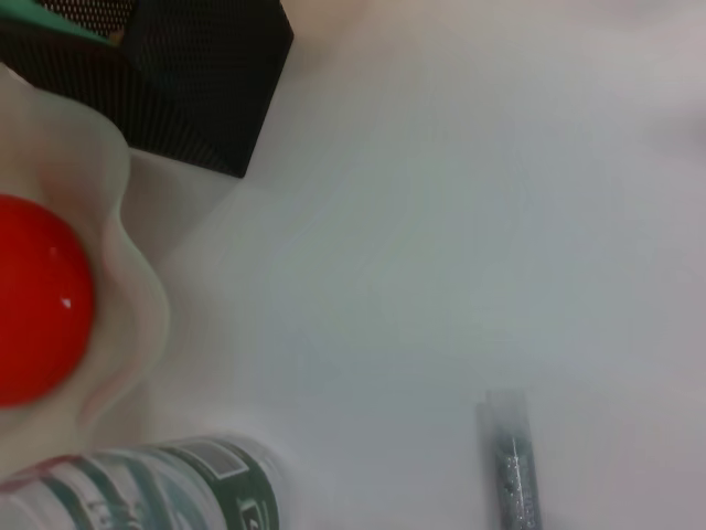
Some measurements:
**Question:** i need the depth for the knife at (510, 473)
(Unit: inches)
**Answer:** about 9.9 inches

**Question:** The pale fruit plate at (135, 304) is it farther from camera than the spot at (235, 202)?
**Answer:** nope

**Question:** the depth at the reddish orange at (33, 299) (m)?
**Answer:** about 0.251 metres

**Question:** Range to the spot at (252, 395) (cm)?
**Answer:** about 27.5 centimetres

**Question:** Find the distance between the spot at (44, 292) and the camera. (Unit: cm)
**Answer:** about 25.5 centimetres

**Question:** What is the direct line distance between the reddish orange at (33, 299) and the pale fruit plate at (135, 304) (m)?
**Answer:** about 0.037 metres

